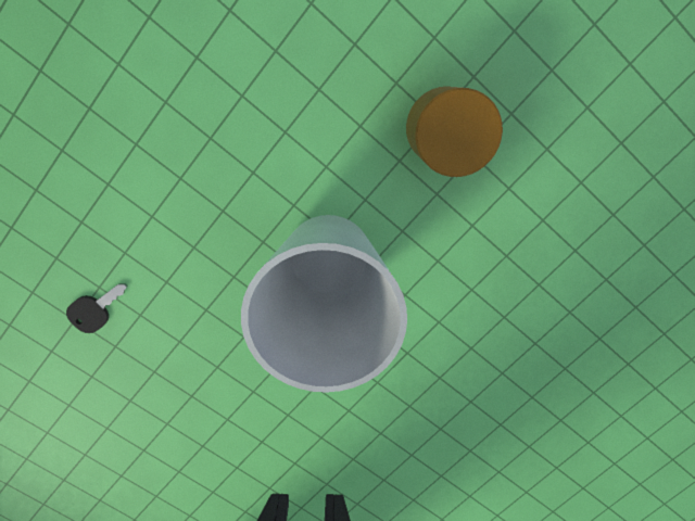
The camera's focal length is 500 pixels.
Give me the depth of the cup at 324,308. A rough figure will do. About 28 cm
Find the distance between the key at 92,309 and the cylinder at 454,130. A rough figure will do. About 23 cm
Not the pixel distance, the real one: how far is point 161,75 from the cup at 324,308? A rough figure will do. About 15 cm
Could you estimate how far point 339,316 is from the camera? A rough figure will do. About 28 cm
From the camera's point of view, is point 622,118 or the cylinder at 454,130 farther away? Point 622,118
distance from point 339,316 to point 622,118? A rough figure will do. About 19 cm
